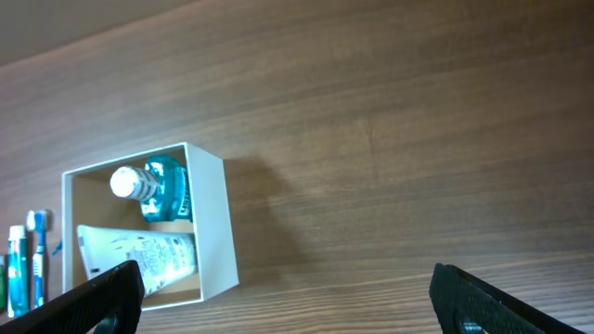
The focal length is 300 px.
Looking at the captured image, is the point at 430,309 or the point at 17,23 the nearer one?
the point at 430,309

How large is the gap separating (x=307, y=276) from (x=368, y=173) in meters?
0.163

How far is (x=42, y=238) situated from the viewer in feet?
1.647

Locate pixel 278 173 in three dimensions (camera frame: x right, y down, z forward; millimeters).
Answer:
(-23, 11, 445)

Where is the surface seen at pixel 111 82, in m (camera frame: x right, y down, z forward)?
(-0.333, -0.153, 0.545)

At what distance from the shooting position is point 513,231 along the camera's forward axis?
36.8 centimetres

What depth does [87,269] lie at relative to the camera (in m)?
0.240

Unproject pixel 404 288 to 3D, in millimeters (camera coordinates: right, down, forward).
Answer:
(139, 155, 380)

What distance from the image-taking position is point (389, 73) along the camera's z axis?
441mm

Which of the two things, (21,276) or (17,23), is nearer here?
(21,276)

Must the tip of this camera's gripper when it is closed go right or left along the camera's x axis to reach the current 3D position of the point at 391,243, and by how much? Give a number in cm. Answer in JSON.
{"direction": "right", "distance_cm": 12.7}

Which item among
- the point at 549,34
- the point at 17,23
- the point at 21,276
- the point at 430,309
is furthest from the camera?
the point at 17,23

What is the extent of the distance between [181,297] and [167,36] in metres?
0.440

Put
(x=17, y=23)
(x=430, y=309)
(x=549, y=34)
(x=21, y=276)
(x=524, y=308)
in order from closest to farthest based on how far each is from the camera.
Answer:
1. (x=524, y=308)
2. (x=430, y=309)
3. (x=549, y=34)
4. (x=21, y=276)
5. (x=17, y=23)

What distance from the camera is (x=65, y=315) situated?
63 millimetres

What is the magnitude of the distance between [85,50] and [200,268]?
51.0 cm

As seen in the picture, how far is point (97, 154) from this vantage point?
518mm

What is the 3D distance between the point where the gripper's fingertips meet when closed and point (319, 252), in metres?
0.328

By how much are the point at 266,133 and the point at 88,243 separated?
0.899 feet

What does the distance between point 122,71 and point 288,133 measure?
0.341 m

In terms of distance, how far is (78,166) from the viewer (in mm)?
522

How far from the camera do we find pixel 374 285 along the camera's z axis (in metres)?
0.388

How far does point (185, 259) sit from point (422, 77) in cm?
39.6

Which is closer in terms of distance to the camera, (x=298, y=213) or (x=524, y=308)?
(x=524, y=308)

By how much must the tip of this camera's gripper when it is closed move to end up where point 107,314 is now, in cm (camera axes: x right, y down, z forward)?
(-4.8, 0.3, -1.8)

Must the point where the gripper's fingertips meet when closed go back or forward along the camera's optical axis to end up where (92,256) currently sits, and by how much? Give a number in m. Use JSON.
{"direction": "forward", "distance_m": 0.152}

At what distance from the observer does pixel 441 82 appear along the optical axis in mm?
423
